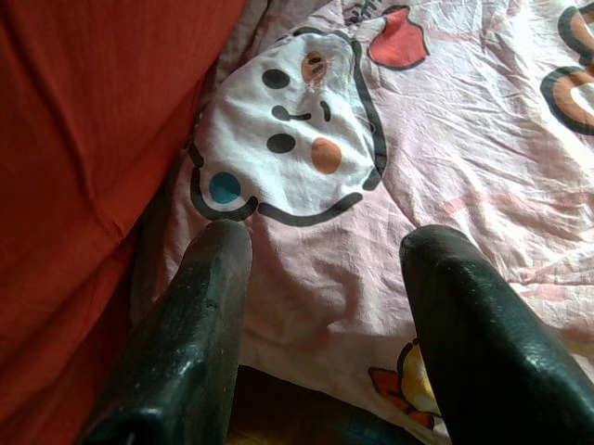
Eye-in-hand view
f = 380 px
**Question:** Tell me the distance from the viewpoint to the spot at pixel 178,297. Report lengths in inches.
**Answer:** 2.5in

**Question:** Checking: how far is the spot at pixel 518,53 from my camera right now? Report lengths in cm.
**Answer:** 34.5cm

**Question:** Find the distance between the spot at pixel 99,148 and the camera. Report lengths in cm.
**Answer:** 17.4cm

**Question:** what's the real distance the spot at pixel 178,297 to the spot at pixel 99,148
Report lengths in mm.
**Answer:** 138mm

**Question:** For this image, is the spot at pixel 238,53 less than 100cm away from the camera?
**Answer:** yep

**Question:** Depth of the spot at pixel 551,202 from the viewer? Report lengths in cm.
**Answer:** 28.0cm

